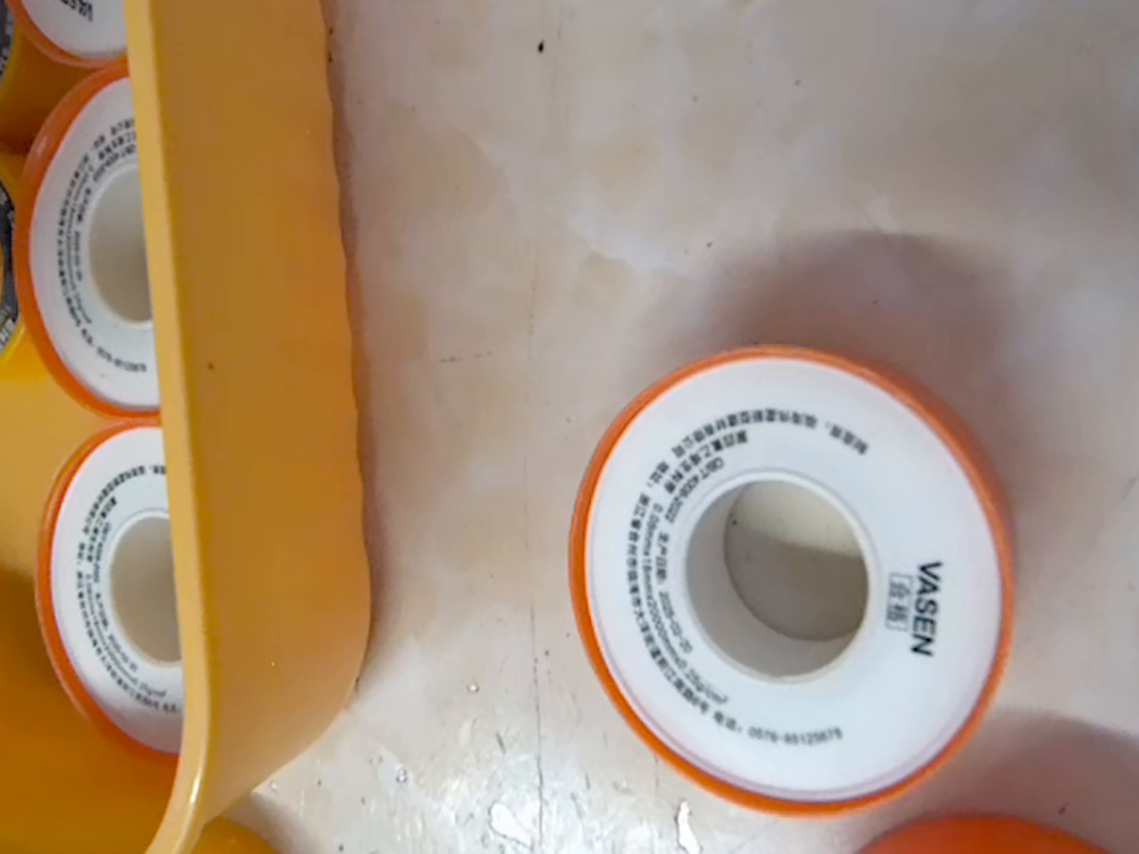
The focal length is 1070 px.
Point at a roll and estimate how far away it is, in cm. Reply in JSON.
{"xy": [794, 531], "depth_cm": 19.4}
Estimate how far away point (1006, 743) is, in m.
0.18
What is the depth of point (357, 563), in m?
0.23
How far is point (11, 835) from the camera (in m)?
0.23
